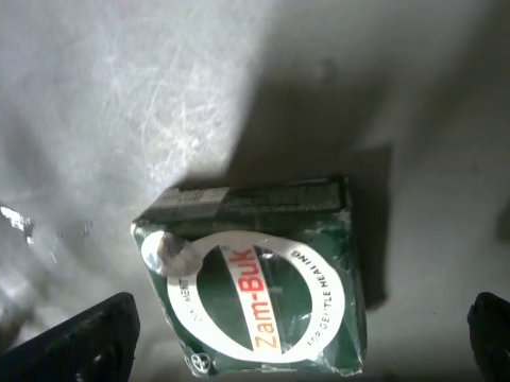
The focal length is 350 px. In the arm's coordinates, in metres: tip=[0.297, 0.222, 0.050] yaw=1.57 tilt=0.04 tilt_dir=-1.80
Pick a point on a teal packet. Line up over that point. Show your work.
Teal packet: at (266, 312)
Where the gripper would land: (297, 299)
Error right in the picture: about -0.009 m
Error up in the picture: about -0.006 m
Picture right, in the arm's axes = (cos(yaw), sin(yaw)) = (cos(1.57), sin(1.57)) = (0.001, 1.000)
Picture up, in the arm's axes = (-sin(yaw), cos(yaw)) = (-1.000, 0.001)
Move = error right * picture right + error up * picture up = -0.009 * (0.001, 1.000) + (-0.006) * (-1.000, 0.001) = (0.006, -0.009) m
Goal = tip + move = (0.297, 0.222) + (0.006, -0.009) = (0.303, 0.213) m
Distance to move = sqrt(0.006^2 + (-0.009)^2) = 0.011 m
Lined up to begin with (within 0.02 m)? 0.011 < 0.02, so yes
